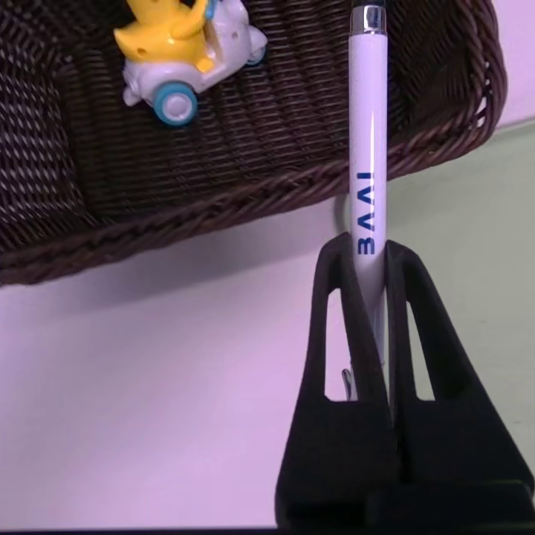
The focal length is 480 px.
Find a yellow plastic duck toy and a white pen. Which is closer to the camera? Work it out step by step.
Yellow plastic duck toy: pixel (164, 38), depth: about 26.9 cm
White pen: pixel (362, 91), depth: about 11.1 cm
Comparison: 11.1 < 26.9
Closer to the camera: white pen
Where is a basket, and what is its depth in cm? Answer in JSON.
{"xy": [58, 184], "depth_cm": 31.7}
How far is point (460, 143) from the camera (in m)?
0.22
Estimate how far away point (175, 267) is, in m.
0.33
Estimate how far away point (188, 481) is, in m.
0.32
